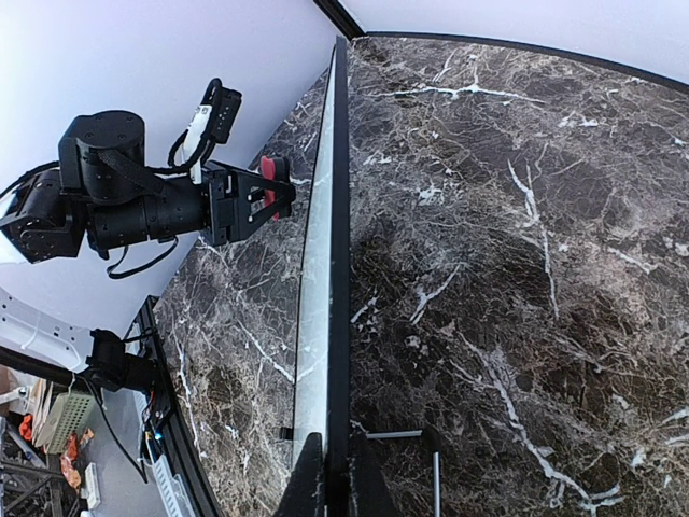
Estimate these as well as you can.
Could you estimate how far the spot at <113, 209> is from the camera? Give it in centimeters. Digits only.
Answer:
27.9
Quick one: depth of the spot at <265, 403>? Give it in centimeters. Digits only.
Answer:
41.3
In the actual world, the spot at <265, 403> is how far from the spot at <241, 309>? Give it in centimeters. Digits only.
Answer:
14.8
which is nearer, the spot at <598, 373> or the spot at <241, 309>
Answer:
spot at <598, 373>
Depth reading at the spot at <434, 52>? Give it in centimeters. Digits only.
Answer:
48.4
Measure the spot at <598, 373> to the spot at <113, 209>, straight line. Give it in centimeters. Digits only.
Answer:
41.6
